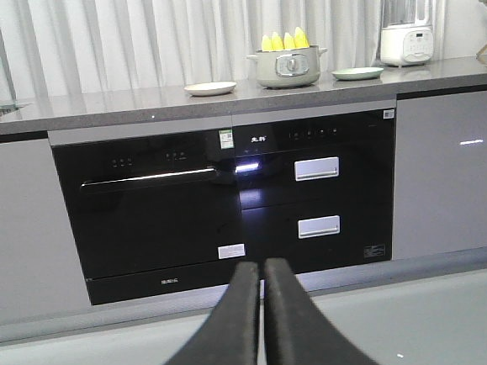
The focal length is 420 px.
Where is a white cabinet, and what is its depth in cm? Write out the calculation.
Location: (450, 171)
Endpoints: (451, 251), (456, 94)
Apparent span = √((456 − 451)² + (251 − 94)²) = 157 px
Physical span ≈ 64.4 cm
Distance from the camera = focal length × physical span / apparent span = 420 × 64.4 / 157 = 172.3 cm
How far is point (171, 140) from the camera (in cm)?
140.5
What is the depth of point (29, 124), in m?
1.322
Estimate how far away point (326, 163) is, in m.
1.519
